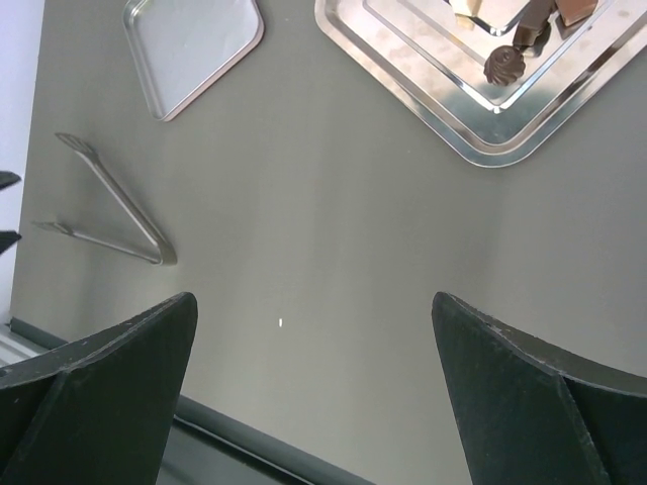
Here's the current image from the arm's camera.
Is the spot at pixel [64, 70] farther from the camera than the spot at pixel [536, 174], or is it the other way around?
The spot at pixel [64, 70].
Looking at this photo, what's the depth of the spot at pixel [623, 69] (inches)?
Approx. 11 inches.
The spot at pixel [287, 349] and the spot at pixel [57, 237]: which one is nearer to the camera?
The spot at pixel [287, 349].
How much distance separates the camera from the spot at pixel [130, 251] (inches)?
Approx. 20 inches.
